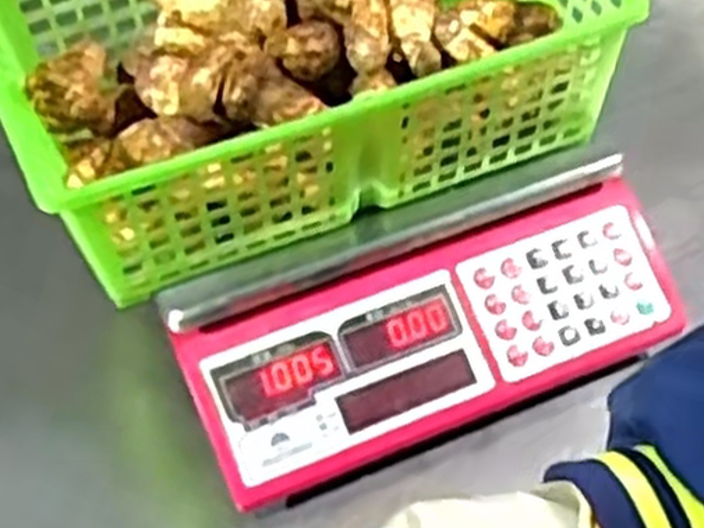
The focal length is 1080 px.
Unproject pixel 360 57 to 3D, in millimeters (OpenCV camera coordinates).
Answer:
(5, -115, 610)

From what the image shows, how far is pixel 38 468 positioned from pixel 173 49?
26.3 centimetres

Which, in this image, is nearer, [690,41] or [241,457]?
[241,457]

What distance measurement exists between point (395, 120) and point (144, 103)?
6.26 inches

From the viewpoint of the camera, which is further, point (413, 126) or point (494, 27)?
point (494, 27)

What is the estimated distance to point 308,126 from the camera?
1.802 feet

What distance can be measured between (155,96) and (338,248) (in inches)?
5.35

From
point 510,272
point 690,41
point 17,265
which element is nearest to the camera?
point 510,272

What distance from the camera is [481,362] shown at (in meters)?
0.640

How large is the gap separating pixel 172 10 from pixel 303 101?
0.114 metres

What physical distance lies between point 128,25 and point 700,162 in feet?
1.370

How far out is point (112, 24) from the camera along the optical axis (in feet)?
2.267

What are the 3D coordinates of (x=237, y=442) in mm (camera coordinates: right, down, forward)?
(-64, 101, 606)

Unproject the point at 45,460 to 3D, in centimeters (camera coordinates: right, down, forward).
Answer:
(-18.4, 11.8, 64.8)

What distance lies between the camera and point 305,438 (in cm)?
61.2

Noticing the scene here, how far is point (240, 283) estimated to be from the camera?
0.621 m

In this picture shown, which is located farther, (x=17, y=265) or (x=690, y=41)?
(x=690, y=41)

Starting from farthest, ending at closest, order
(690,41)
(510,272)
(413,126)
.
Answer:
(690,41) → (510,272) → (413,126)

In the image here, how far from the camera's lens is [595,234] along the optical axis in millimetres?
671

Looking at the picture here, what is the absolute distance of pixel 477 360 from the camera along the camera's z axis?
25.20 inches

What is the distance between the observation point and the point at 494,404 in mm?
636

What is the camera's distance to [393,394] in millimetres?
626

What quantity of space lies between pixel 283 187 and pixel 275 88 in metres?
0.057
